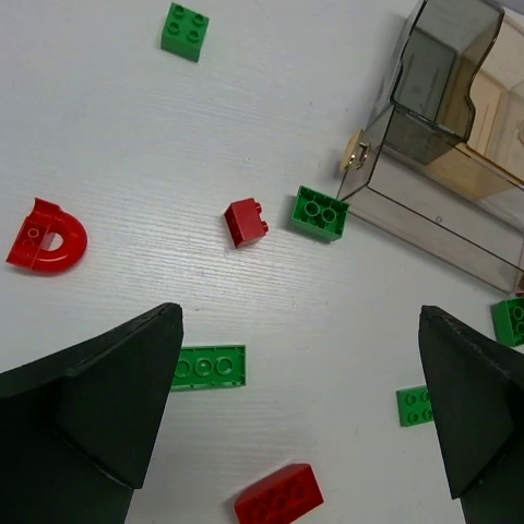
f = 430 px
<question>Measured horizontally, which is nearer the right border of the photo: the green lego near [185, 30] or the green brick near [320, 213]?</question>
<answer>The green brick.</answer>
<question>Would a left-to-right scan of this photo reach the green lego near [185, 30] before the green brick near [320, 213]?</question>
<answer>Yes.</answer>
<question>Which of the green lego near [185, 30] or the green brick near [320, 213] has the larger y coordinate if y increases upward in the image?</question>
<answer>The green lego.</answer>
